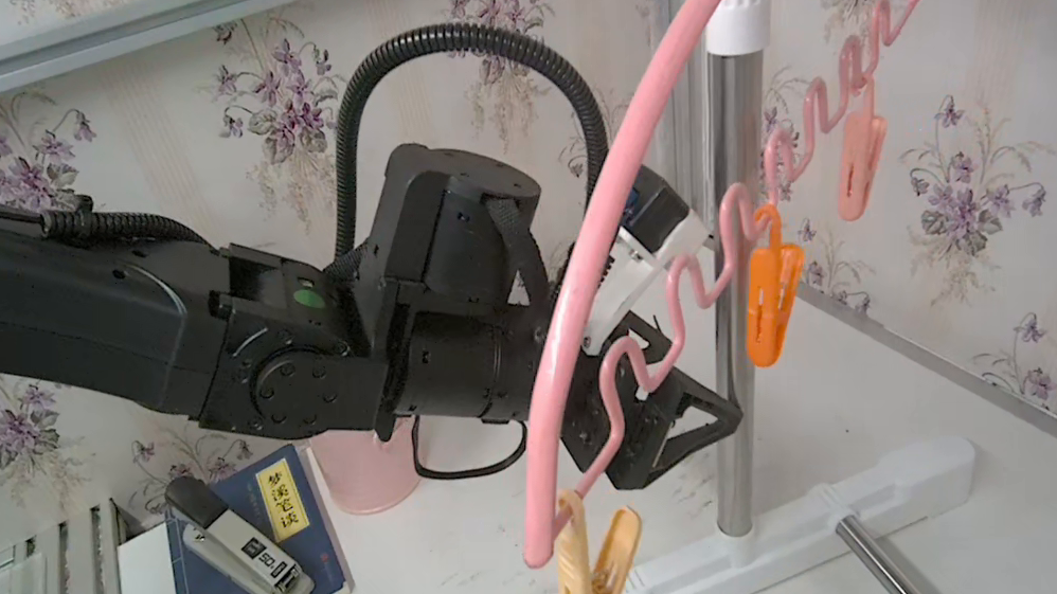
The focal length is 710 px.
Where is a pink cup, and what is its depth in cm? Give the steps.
Location: (368, 470)
Edges: (321, 477), (413, 462)
Apparent size = sqrt((413 - 321)**2 + (477 - 462)**2) = 93 px
Real size ~ 8.0 cm
Depth = focal length * real size / apparent size = 710 * 8.0 / 93 = 61.1 cm
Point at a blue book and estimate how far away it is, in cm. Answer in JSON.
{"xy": [269, 492], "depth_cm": 66.6}
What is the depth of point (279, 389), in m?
0.308
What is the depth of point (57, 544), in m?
0.678
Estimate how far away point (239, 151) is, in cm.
65.5
